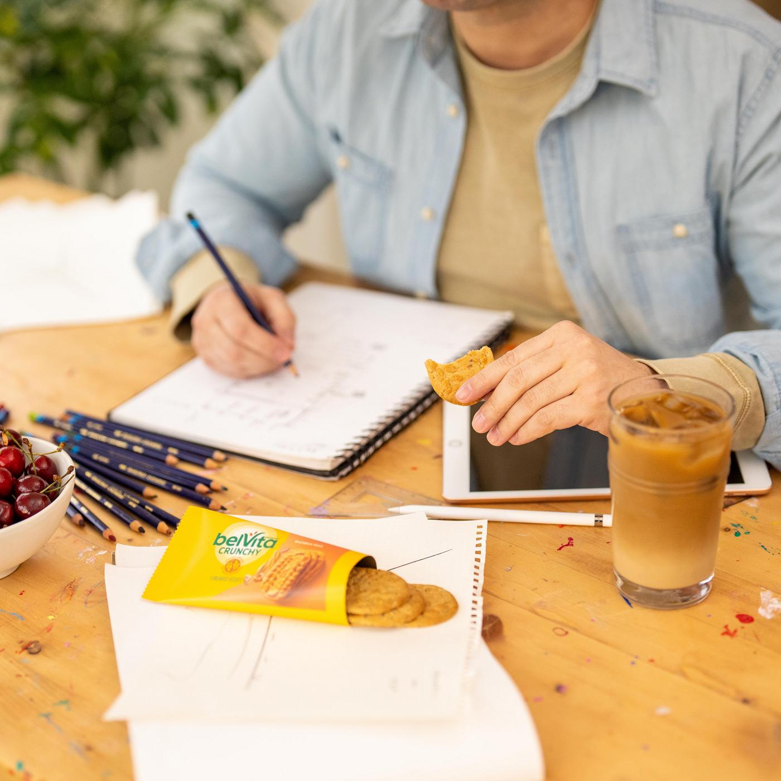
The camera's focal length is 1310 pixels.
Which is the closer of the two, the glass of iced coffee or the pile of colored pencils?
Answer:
glass of iced coffee
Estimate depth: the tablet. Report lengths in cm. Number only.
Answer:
89.6
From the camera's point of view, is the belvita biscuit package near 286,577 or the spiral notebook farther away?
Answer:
spiral notebook
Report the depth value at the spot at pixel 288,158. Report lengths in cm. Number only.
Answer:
125.4
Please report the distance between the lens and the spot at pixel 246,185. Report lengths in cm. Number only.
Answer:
126.5
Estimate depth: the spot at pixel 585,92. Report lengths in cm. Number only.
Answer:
102.2
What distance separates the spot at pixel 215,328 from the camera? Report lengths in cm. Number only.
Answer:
104.7
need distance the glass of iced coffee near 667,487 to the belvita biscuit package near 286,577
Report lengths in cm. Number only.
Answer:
22.3
